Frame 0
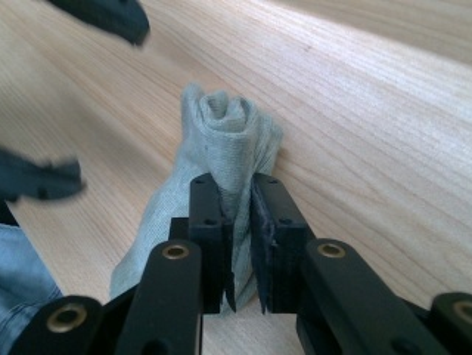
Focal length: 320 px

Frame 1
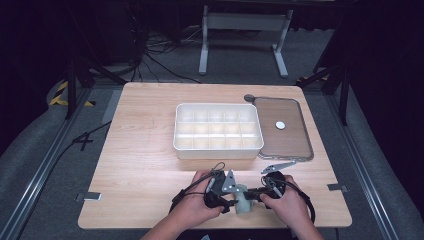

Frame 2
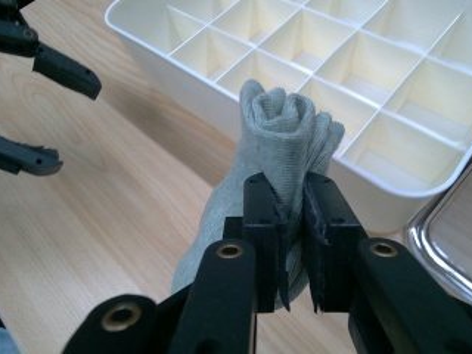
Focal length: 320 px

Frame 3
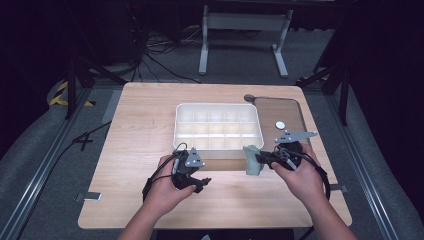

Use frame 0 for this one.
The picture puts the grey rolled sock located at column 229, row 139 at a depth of 9.2 cm.
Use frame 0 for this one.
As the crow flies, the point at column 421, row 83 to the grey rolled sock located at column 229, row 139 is 7.9 cm.
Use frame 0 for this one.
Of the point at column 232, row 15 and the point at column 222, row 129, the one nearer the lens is the point at column 222, row 129.
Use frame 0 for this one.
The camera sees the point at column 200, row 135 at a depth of 9.5 cm.
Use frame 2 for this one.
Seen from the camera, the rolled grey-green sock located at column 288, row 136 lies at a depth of 8.8 cm.
